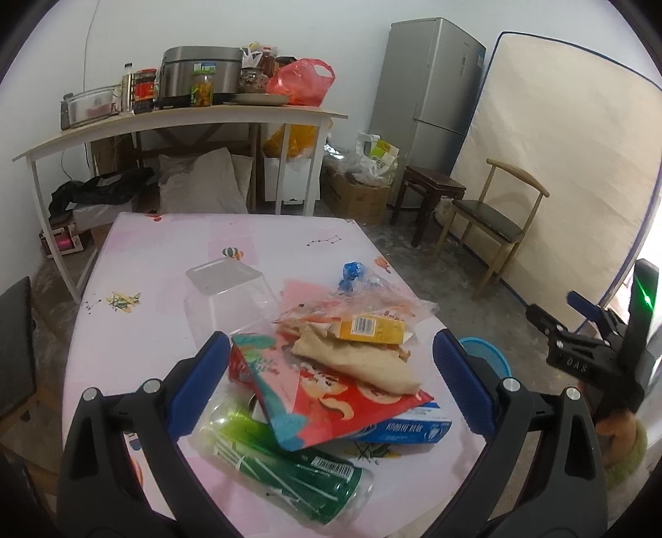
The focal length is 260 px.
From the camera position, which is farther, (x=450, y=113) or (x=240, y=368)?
(x=450, y=113)

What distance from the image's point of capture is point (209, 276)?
29.1 cm

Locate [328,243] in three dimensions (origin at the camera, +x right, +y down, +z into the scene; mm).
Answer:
(-8, -43, 537)

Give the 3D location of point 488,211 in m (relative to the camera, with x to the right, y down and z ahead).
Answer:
(0.880, -0.297, 1.223)

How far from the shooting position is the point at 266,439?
0.17m

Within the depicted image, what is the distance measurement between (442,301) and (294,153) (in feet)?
4.20

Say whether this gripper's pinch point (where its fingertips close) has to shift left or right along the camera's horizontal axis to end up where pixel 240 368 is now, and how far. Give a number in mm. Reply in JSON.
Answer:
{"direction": "left", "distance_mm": 92}

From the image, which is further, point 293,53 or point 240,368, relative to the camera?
point 293,53

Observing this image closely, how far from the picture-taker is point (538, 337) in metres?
1.06

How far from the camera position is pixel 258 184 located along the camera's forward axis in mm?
1533

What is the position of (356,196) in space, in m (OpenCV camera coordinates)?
(0.146, -0.409, 1.504)

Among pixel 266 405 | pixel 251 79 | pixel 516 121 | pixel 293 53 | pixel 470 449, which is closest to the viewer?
pixel 266 405

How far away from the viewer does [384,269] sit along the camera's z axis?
50.3 cm

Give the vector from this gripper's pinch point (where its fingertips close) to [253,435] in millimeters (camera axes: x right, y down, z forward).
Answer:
(-65, 107, 37)

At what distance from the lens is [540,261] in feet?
3.79

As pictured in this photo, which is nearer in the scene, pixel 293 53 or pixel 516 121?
pixel 516 121

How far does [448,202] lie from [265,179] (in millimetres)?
1132

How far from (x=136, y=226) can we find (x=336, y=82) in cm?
191.2

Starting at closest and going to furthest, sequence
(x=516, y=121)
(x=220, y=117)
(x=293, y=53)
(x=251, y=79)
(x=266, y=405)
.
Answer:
(x=266, y=405)
(x=220, y=117)
(x=251, y=79)
(x=516, y=121)
(x=293, y=53)

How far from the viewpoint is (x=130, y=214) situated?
51.7 cm

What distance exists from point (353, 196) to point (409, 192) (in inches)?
22.48

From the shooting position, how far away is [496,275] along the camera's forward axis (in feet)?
4.50

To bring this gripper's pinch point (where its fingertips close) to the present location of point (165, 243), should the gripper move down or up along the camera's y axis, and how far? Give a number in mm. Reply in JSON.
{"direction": "up", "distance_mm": 78}

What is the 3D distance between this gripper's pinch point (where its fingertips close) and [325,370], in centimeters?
11.2

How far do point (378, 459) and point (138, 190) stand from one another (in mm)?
1122

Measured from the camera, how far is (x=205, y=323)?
12.61 inches

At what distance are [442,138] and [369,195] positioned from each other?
81.4 centimetres
